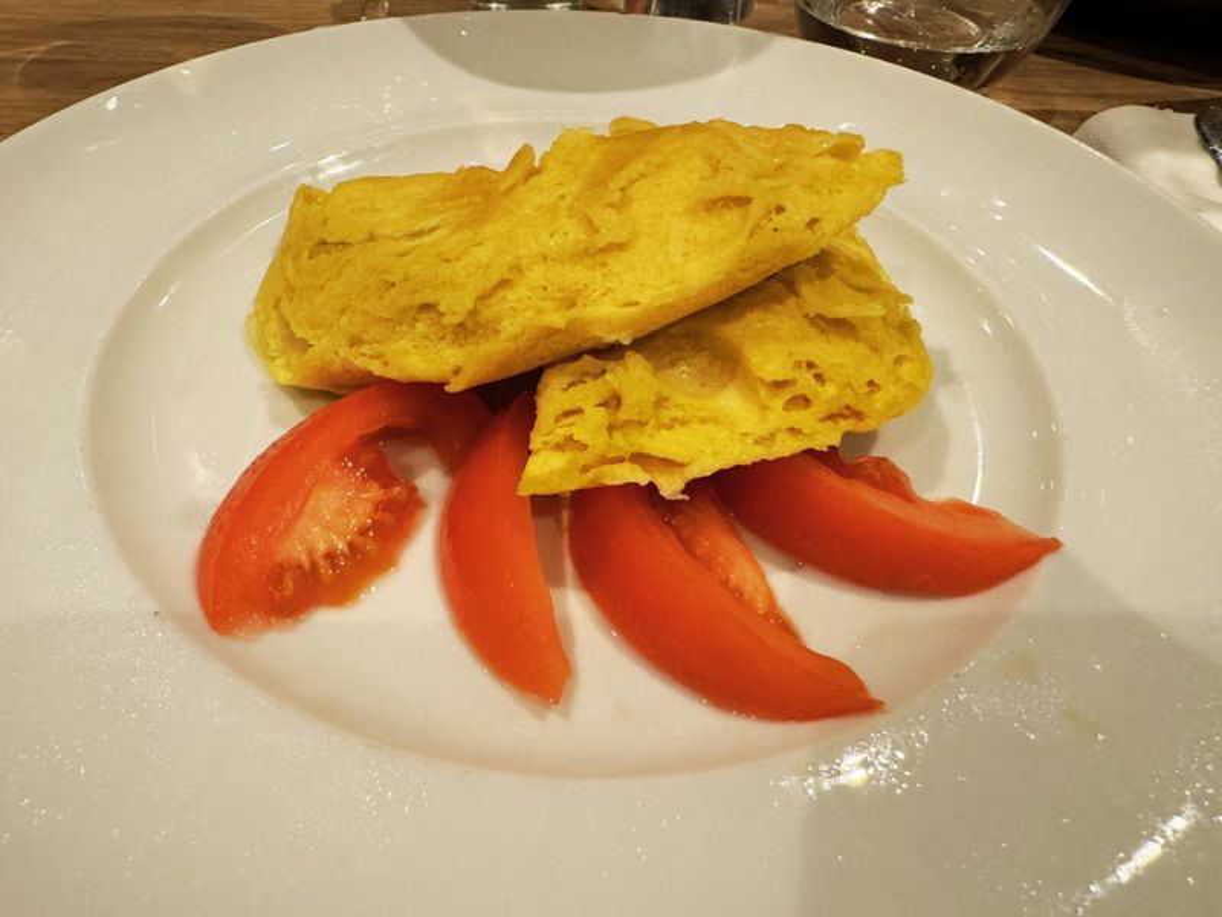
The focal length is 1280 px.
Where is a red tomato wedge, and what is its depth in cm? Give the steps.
Location: (877, 526)
Endpoints: (718, 483), (1030, 566)
Span in the image = √((1030 − 718)² + (566 − 483)²) = 323 px
Actual span ≈ 5.9 cm
Depth = focal length × actual span ÷ span in the image = 1280 × 5.9 ÷ 323 = 23.4 cm
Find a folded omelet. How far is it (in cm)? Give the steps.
Location: (550, 248)
Endpoints: (248, 321), (898, 165)
Span in the image = √((898 − 248)² + (321 − 165)²) = 668 px
Actual span ≈ 12.6 cm
Depth = focal length × actual span ÷ span in the image = 1280 × 12.6 ÷ 668 = 24.1 cm
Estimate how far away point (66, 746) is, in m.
0.192
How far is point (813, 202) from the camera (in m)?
0.235
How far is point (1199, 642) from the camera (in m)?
0.214
